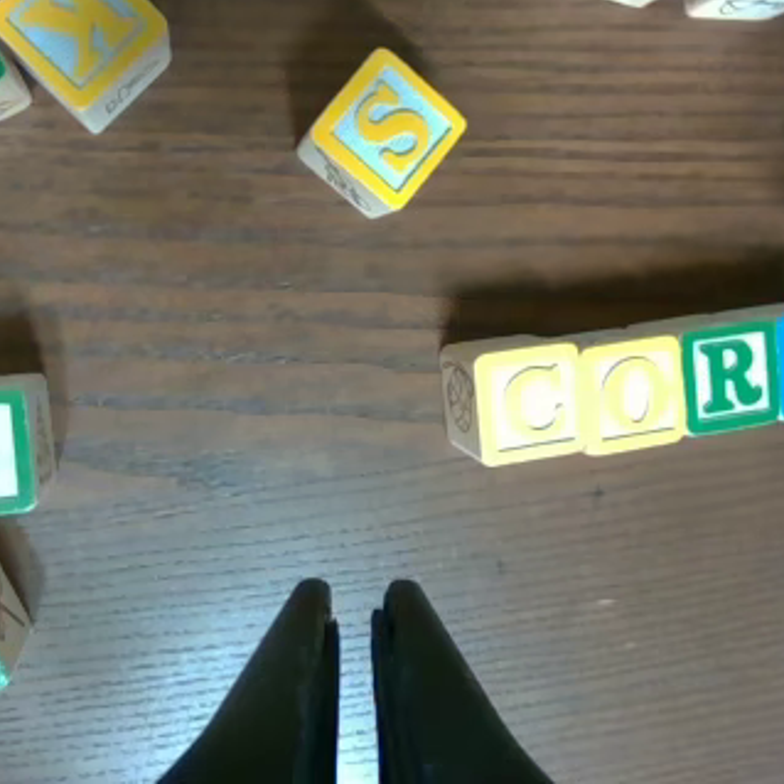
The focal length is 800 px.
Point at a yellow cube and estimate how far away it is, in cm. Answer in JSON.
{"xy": [379, 141], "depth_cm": 19.8}
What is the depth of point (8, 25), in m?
0.18
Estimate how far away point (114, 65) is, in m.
0.18
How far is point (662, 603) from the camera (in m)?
0.26
